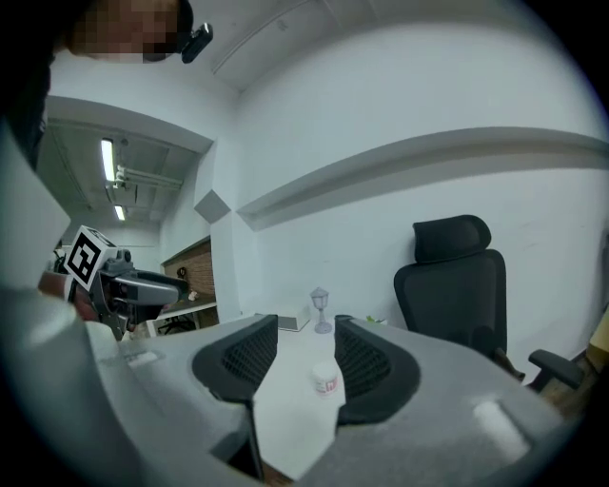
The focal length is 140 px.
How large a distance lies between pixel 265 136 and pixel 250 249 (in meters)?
0.877

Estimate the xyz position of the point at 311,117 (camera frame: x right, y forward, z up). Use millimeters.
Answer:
(39, 698, 746)

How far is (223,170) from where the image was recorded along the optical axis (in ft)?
3.199

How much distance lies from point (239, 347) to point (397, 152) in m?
0.822

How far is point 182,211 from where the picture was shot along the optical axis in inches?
84.79

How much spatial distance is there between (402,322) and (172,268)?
470.4cm

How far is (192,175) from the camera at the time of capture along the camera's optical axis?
6.656ft

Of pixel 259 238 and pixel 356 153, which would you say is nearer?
pixel 356 153

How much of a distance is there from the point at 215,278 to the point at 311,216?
988mm

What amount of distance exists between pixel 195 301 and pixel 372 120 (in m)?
2.109

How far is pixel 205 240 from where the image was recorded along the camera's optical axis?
158.5 cm

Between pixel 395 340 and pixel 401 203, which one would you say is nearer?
pixel 395 340

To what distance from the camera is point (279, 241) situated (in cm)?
98.9

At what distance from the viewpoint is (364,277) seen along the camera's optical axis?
677 mm

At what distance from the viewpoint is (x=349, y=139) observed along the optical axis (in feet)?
1.896

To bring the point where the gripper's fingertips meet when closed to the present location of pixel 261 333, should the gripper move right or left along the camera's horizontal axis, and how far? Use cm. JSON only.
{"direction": "left", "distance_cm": 2.2}

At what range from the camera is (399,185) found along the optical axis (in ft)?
1.982

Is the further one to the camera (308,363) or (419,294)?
(419,294)

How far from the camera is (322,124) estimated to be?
659 mm

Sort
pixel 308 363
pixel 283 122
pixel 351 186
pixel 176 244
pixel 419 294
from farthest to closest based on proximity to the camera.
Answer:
1. pixel 176 244
2. pixel 283 122
3. pixel 351 186
4. pixel 419 294
5. pixel 308 363

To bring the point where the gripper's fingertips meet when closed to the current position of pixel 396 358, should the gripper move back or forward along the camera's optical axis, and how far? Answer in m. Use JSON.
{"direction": "back", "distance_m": 0.061}

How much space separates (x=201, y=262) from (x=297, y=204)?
73.18 inches

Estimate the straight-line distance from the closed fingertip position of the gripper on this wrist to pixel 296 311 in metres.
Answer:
0.598

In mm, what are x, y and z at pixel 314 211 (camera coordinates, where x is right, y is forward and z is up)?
(57, 853, 184)

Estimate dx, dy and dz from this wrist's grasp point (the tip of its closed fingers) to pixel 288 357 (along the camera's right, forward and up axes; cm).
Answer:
(-4.8, 29.8, -33.5)

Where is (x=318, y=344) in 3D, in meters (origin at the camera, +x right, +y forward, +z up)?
(0.049, 0.459, -0.378)

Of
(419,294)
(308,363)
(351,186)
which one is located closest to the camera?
(308,363)
